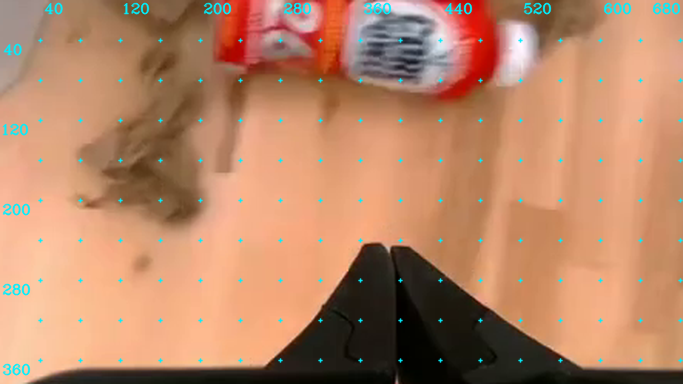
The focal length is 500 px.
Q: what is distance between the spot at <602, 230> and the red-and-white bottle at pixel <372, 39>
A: 8.8 inches
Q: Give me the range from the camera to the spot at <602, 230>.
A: 14.1 inches
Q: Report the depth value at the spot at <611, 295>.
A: 14.0 inches
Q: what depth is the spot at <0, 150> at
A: 11.1 inches
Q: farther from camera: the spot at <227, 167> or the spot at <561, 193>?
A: the spot at <561, 193>
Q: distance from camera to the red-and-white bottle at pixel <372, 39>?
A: 10.7 inches
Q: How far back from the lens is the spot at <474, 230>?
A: 13.3 inches
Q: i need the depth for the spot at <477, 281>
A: 13.2 inches
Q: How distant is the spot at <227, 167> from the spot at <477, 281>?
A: 7.1 inches
